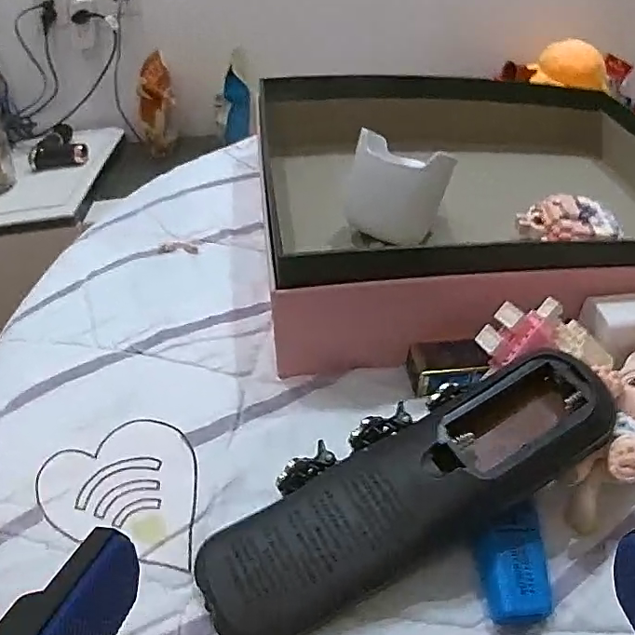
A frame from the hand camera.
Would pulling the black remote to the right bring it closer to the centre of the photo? No
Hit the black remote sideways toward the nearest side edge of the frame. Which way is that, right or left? Right
